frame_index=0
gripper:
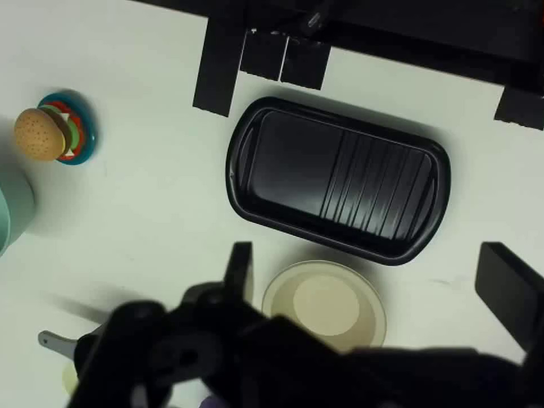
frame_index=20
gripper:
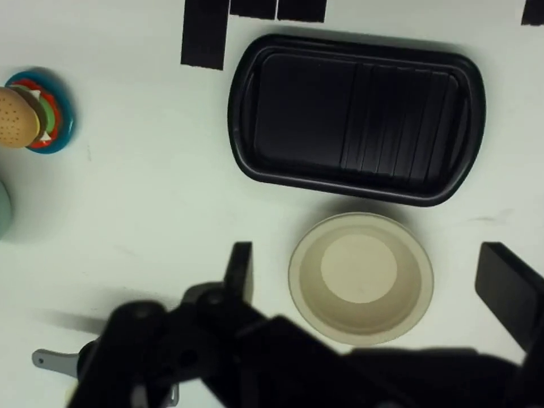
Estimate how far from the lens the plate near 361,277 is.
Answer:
489 millimeters
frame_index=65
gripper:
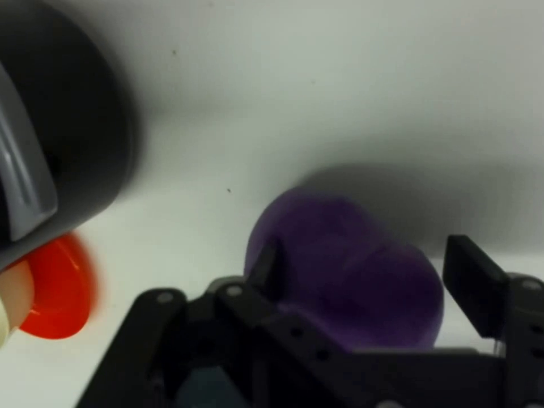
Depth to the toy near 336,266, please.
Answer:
144 millimeters
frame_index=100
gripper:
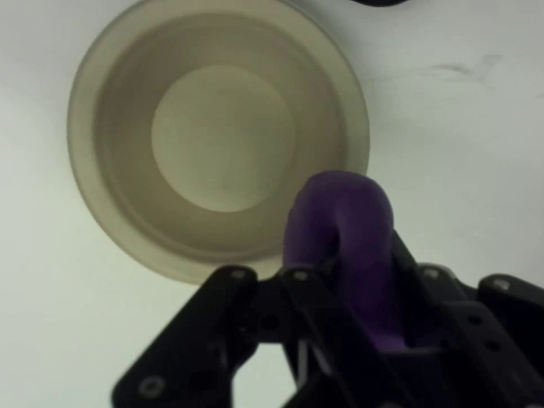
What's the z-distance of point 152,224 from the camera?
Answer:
235 millimeters
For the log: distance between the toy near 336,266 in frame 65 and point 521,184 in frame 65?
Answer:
81 millimeters
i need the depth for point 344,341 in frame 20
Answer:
478 millimeters
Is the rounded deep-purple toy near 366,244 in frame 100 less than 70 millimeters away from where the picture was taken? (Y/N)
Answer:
N
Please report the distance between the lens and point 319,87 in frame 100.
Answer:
228 millimeters
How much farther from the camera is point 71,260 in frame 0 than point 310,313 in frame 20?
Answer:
175 millimeters
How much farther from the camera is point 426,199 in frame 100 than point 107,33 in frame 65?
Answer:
85 millimeters
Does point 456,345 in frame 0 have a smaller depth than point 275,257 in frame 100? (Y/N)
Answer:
N
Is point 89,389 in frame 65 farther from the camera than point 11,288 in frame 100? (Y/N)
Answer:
N
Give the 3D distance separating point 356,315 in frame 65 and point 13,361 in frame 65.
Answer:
305 millimeters
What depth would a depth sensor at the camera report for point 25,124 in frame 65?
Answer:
123 millimeters
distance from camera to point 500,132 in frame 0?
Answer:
441 millimeters
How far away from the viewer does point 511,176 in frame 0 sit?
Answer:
450 millimeters
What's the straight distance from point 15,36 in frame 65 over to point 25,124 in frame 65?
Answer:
44 millimeters
